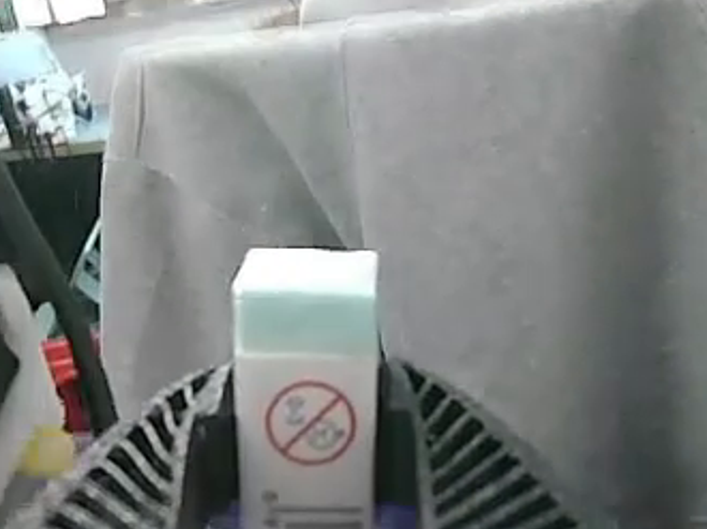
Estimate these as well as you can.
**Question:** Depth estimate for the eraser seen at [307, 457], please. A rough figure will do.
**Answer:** 0.12 m

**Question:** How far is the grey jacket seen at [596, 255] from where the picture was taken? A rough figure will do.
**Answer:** 0.54 m

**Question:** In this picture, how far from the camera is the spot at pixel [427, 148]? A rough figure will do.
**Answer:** 0.55 m

